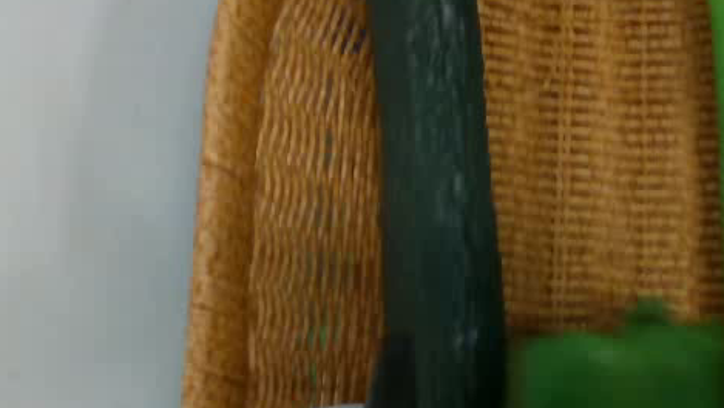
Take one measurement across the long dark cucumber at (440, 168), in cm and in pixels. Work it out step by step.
Physical span: about 3.3 cm
Edge pixels: (383, 172), (488, 166)
Apparent span = sqrt((488 - 383)^2 + (172 - 166)^2) = 105 px
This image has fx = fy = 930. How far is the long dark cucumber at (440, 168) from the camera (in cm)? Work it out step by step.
Depth = focal length * physical span / apparent span = 930 * 3.3 / 105 = 29.2 cm
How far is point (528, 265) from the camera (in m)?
0.332
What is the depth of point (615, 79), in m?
0.338
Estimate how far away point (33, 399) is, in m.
0.358
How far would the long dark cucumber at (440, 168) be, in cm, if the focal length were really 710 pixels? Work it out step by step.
Depth = focal length * physical span / apparent span = 710 * 3.3 / 105 = 22.3 cm
